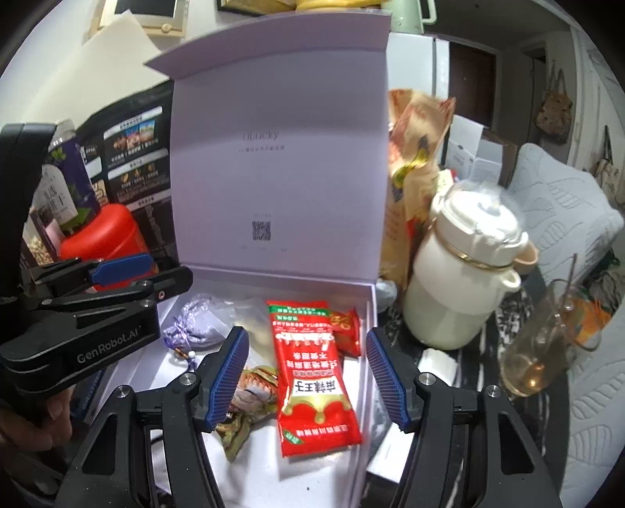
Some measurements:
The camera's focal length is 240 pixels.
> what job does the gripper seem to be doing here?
packing or unpacking a gift box
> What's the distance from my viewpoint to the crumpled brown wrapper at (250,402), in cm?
15.2
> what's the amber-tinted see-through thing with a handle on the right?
it's a glass mug or pitcher with something thin sticking out of it.
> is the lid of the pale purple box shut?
no, the lid is standing open.
